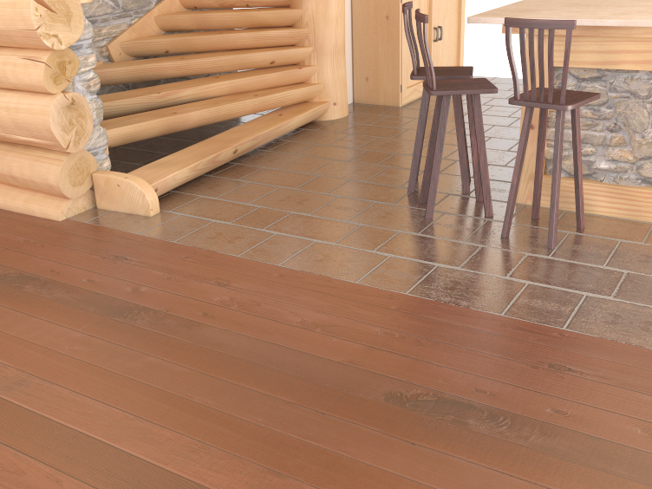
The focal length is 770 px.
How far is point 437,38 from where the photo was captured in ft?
28.7

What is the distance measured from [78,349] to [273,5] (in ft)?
16.6

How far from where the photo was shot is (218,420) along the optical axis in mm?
3103

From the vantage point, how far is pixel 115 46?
7144 millimetres

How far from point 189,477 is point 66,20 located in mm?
3446

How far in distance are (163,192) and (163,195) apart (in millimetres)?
149

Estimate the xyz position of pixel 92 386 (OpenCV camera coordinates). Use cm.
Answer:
(-103, 62, 336)

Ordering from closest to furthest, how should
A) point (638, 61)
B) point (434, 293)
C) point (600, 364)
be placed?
1. point (600, 364)
2. point (434, 293)
3. point (638, 61)

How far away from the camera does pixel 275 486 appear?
107 inches

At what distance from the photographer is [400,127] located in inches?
296

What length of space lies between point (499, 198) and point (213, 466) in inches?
130

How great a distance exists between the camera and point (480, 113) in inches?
194

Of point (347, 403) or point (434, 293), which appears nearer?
point (347, 403)

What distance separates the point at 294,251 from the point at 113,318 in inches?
48.7

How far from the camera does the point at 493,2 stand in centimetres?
1196

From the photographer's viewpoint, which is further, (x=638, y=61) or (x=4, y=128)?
(x=4, y=128)

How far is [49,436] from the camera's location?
9.92 ft

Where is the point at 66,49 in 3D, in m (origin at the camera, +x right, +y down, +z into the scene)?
(-1.76, -1.32, 5.11)

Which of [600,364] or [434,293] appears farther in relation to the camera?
[434,293]

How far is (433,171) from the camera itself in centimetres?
505

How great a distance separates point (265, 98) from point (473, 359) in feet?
14.0

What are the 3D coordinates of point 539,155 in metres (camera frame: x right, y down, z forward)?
(1.33, -0.55, 4.84)

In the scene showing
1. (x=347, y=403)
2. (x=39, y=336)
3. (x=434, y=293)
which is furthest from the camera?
(x=434, y=293)
